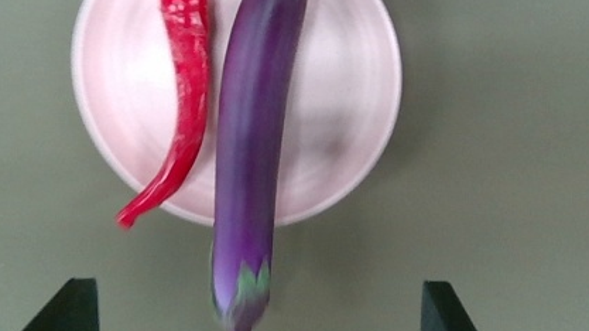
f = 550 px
What vertical correction in the tool frame aligns the tool tip with the pink plate at (x=335, y=65), in m? Answer: 0.059 metres up relative to the gripper axis.
Is it a move to the right to line the TCP up with the pink plate at (x=335, y=65)? Write 1 for yes and 0 for no. Answer: 1
